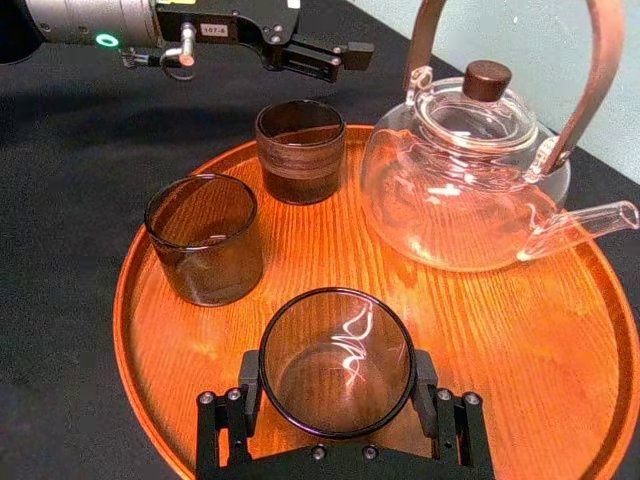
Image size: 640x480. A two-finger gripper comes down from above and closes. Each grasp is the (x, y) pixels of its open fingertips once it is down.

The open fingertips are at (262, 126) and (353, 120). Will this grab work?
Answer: No

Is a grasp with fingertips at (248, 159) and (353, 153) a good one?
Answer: Yes

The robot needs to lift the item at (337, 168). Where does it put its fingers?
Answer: [[246, 155], [355, 153]]

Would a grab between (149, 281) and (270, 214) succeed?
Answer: Yes

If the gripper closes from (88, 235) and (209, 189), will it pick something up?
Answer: No

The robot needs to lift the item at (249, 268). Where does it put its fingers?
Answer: [[140, 259], [276, 224]]

